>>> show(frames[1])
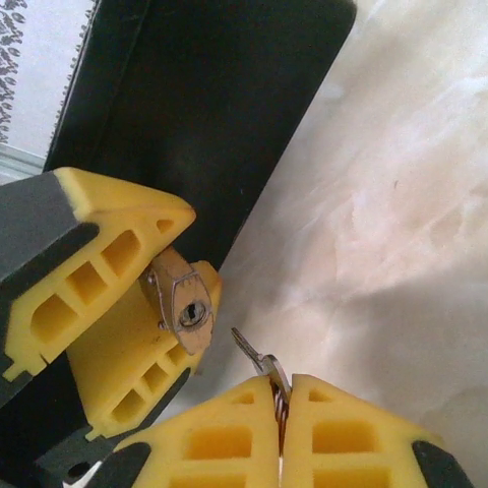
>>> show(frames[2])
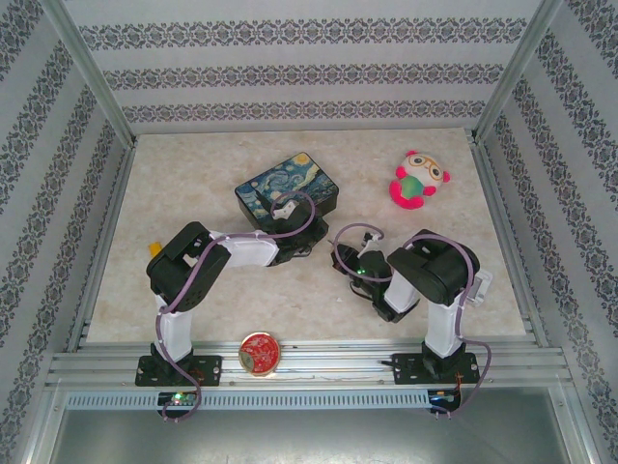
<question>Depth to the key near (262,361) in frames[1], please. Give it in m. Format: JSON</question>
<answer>{"result_m": 0.096}</answer>
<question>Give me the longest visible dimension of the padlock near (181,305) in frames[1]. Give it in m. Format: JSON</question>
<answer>{"result_m": 0.033}</answer>
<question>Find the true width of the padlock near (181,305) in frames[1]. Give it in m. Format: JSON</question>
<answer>{"result_m": 0.015}</answer>
